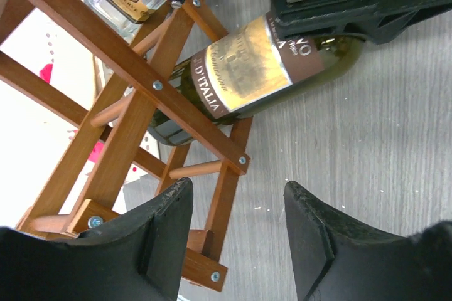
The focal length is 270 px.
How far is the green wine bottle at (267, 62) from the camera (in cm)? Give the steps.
Physical span ≈ 6.7 cm
Edge pixels: (249, 23), (284, 100)
Span in pixels = sqrt((284 - 249)^2 + (100 - 23)^2) = 85 px
Depth = focal length * physical span / span in pixels = 270 * 6.7 / 85 = 21.3 cm
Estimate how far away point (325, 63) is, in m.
0.202
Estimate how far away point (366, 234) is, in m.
0.074
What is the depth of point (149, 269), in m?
0.081
